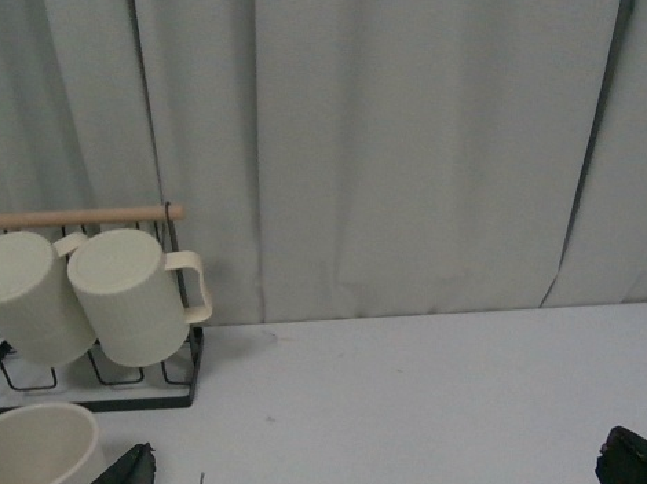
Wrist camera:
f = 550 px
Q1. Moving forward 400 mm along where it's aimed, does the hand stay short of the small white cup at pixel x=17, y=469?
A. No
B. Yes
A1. A.

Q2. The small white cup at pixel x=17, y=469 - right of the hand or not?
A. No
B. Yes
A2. A.

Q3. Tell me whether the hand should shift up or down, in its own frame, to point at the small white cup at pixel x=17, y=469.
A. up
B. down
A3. B.

